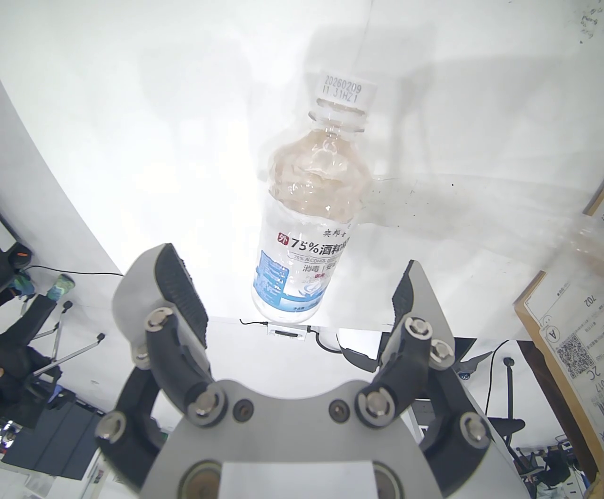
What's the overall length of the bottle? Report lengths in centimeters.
16.5 cm

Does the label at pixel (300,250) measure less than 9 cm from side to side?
yes

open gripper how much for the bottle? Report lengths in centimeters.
5.7 cm

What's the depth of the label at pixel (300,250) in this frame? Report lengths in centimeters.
14.1 cm

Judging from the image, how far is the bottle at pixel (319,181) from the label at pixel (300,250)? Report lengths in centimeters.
4.3 cm

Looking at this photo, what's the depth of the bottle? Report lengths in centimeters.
12.5 cm

